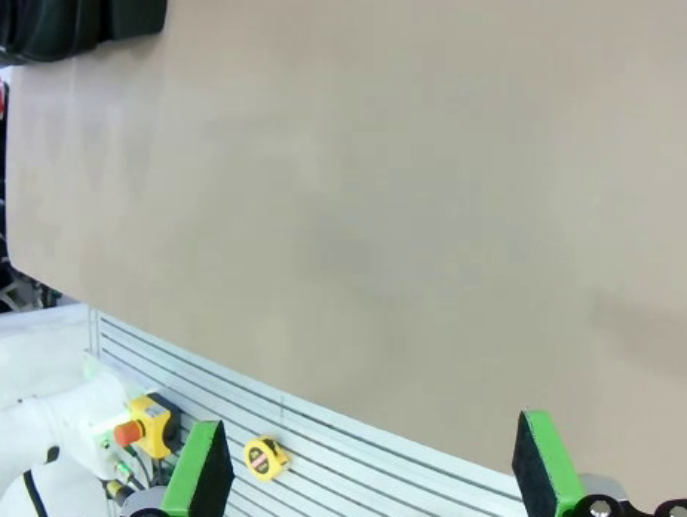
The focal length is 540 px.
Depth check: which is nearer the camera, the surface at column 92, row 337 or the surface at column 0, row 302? the surface at column 92, row 337
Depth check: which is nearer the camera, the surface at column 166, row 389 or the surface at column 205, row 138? the surface at column 205, row 138
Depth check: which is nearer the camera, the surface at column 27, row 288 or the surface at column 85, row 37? the surface at column 85, row 37
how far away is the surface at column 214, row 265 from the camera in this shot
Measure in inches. 20.4 inches
